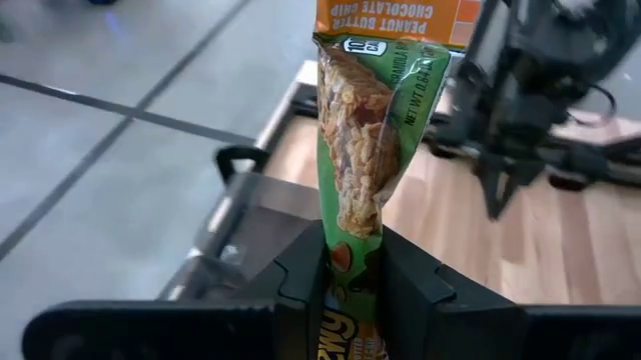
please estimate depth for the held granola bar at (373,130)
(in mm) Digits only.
78
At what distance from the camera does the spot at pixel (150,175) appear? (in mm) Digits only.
1651
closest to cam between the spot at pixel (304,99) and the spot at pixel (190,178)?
spot at pixel (304,99)
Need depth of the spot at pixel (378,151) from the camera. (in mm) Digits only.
78
